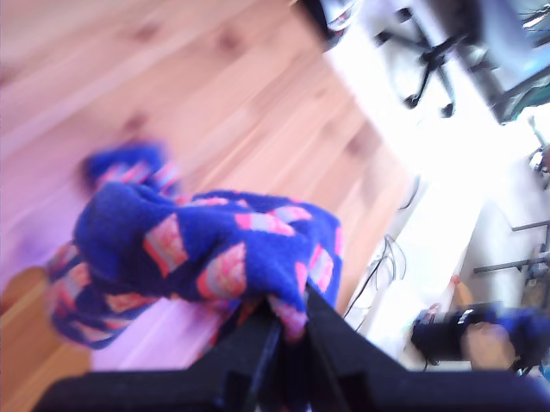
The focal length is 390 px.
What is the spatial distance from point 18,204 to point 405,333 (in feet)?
1.533

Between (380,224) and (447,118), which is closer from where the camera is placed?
(380,224)

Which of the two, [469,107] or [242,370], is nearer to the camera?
[242,370]

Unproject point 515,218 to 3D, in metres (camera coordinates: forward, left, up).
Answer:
(2.556, -1.585, -0.082)

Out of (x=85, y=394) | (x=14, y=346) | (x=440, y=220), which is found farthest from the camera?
(x=440, y=220)

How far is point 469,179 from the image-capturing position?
7.681 ft

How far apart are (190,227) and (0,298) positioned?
259mm

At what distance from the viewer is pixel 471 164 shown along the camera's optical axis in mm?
2407

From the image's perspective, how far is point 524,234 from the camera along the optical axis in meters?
2.567

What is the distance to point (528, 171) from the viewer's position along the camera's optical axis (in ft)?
9.453

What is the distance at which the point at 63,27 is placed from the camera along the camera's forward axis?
376mm

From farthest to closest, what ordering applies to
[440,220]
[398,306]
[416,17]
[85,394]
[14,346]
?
[416,17] → [440,220] → [398,306] → [14,346] → [85,394]

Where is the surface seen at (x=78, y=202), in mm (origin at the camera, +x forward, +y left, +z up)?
(343, 170, 3)

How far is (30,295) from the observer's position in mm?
305

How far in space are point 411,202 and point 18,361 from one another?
184.2 cm

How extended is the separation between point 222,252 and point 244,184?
34.3 cm

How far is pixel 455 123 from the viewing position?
7.940ft

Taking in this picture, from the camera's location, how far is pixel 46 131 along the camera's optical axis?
34.3 centimetres

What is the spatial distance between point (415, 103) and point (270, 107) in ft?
6.158

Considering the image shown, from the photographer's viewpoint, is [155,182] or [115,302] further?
[155,182]

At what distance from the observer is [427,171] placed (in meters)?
2.093

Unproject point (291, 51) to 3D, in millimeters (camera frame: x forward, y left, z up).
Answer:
(558, -24, 220)

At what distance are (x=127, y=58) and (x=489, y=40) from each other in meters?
1.980
